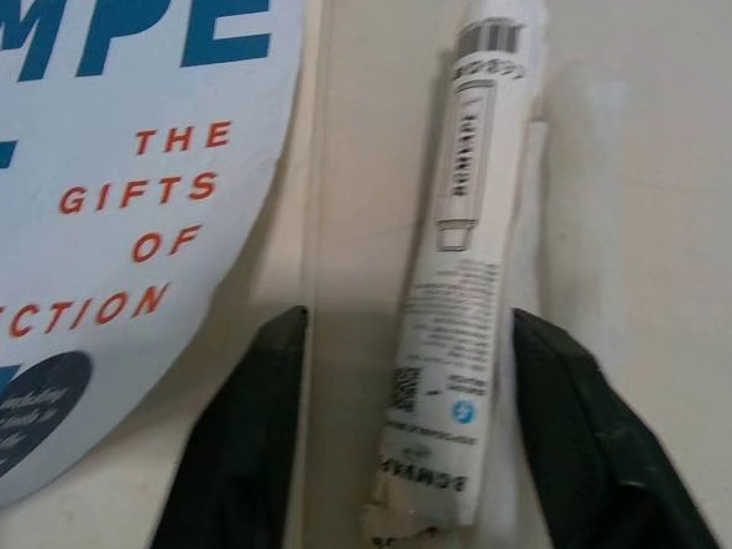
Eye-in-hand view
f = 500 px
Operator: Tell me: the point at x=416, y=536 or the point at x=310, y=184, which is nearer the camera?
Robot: The point at x=416, y=536.
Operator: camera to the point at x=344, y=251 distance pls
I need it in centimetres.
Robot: 12.3 centimetres.
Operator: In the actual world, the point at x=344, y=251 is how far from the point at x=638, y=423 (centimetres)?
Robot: 7.2 centimetres.
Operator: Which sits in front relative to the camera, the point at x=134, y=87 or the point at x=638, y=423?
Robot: The point at x=638, y=423.
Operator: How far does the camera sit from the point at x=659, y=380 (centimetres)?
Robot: 10.8 centimetres.
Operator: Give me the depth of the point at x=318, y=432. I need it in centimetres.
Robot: 10.8 centimetres.
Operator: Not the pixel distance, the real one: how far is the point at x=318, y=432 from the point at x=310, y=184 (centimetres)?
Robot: 5.6 centimetres.
